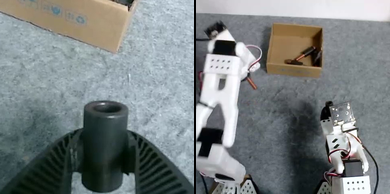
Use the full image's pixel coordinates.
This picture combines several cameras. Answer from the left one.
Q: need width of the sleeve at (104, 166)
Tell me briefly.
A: Around 1.9 cm across.
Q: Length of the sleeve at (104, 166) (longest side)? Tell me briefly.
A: 4.0 cm, roughly.
